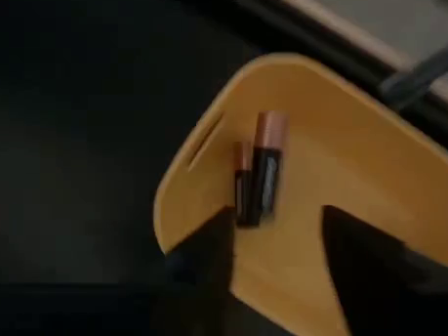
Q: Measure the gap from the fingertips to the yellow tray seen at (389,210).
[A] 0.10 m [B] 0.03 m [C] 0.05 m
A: A
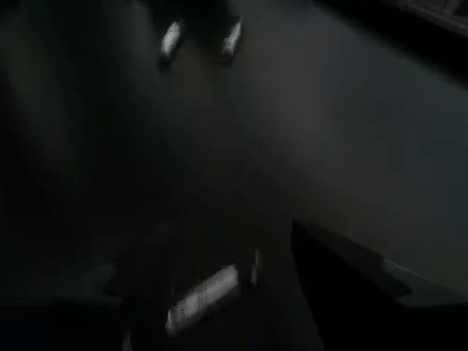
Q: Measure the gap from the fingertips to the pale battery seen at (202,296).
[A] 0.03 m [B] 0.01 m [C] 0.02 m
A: A
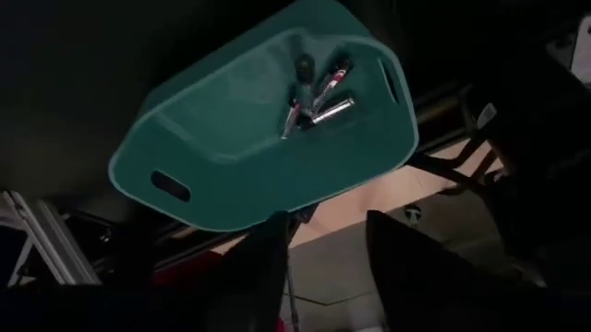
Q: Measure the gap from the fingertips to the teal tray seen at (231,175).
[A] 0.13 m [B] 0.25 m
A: A
